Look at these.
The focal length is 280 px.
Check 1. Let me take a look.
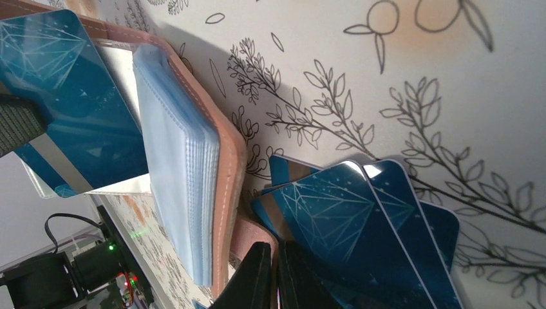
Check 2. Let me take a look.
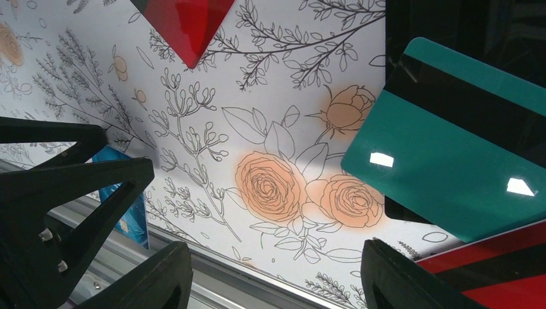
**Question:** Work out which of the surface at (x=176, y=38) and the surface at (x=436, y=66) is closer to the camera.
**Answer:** the surface at (x=436, y=66)

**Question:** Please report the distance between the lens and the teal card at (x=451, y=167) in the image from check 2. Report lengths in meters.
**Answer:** 0.094 meters

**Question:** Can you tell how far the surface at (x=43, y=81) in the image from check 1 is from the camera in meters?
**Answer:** 0.112 meters

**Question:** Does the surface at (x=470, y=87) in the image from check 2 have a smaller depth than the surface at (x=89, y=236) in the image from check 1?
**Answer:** yep

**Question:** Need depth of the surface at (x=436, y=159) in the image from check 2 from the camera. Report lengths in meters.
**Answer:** 0.095 meters

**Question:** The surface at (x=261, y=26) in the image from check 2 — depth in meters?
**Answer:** 0.106 meters

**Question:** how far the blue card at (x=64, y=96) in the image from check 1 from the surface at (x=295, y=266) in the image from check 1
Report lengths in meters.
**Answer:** 0.118 meters

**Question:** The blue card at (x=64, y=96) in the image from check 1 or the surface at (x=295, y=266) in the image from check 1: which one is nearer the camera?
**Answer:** the surface at (x=295, y=266) in the image from check 1

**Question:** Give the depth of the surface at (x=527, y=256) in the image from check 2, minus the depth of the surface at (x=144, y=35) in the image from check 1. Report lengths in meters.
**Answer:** -0.023 meters

